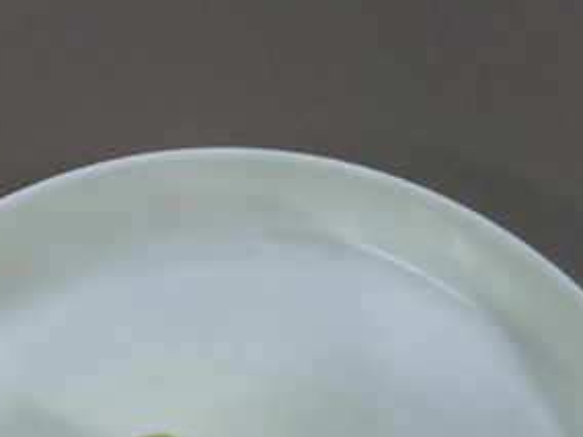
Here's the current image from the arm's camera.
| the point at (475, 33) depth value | 20 cm. |
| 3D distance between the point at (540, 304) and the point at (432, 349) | 2 cm. |
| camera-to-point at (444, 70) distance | 20 cm. |
